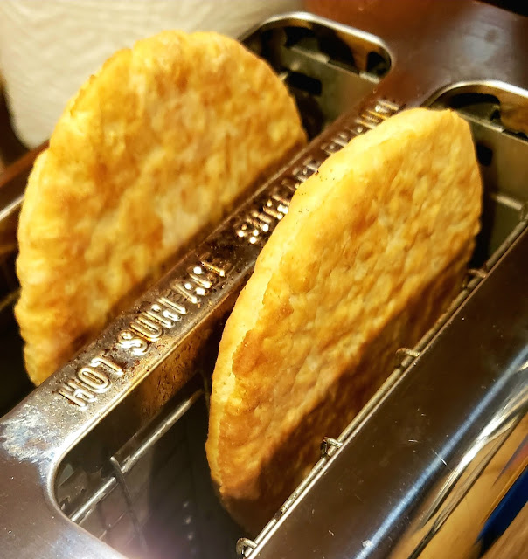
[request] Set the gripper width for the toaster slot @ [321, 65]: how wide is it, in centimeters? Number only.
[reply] 3.7
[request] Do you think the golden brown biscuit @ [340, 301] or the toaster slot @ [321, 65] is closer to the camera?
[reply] golden brown biscuit
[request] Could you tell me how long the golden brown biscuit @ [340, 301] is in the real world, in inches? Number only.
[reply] 3.4
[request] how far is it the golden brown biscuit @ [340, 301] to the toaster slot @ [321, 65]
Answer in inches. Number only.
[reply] 3.8
